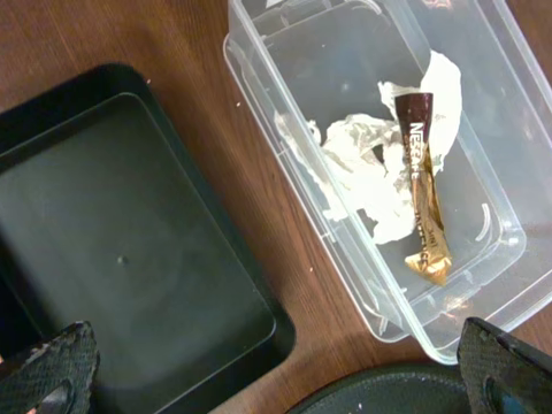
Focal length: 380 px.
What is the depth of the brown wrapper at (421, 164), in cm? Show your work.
Real size ≈ 16.9 cm
Endpoints: (417, 93), (430, 280)
Size in the image = √((430 - 417)² + (280 - 93)²) = 187 px
Distance from the camera = focal length · real size / size in the image = 380 · 16.9 / 187 = 34.3 cm
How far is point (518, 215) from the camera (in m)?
0.368
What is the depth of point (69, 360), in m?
0.083
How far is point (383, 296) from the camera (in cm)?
33.3
